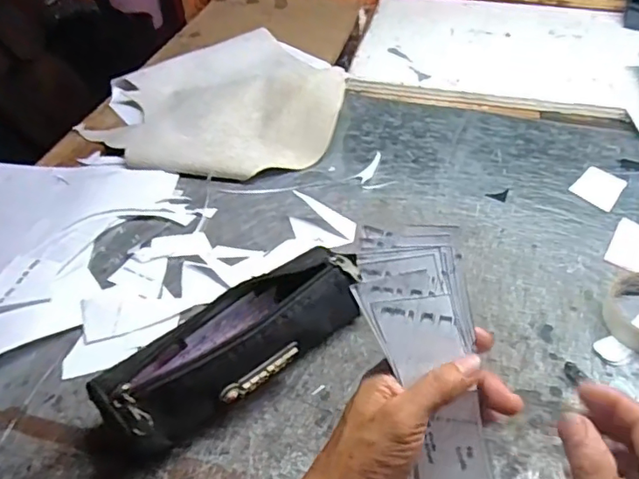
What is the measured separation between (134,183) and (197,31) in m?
0.42

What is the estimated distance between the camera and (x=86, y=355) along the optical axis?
48.4 cm

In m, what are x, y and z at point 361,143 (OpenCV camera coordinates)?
(0.055, -0.125, 0.714)

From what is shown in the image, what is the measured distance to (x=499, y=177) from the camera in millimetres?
653

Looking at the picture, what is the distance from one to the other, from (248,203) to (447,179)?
0.24 meters

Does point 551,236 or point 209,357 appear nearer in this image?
point 209,357

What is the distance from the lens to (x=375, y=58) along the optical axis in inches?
33.95

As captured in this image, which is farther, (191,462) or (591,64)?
(591,64)

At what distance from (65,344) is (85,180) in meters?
0.24

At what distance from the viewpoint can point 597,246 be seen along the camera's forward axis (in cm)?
56.4

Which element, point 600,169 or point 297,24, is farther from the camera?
point 297,24

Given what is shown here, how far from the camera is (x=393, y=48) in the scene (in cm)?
88.8

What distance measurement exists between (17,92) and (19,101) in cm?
3.7

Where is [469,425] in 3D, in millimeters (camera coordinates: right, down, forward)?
(93, 115, 334)

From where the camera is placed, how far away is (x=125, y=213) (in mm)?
609

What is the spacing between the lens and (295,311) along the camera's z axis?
434 millimetres

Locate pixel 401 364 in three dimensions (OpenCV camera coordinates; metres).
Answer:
(0.050, 0.076, 0.329)

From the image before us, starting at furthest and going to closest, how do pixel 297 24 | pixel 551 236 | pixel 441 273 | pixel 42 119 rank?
pixel 42 119 → pixel 297 24 → pixel 551 236 → pixel 441 273

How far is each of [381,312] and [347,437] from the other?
7.3cm

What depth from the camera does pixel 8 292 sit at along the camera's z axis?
20.14 inches

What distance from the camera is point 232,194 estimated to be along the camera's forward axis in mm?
637

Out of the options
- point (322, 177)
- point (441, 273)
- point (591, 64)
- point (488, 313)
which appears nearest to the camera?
point (441, 273)

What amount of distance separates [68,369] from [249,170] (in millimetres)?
288
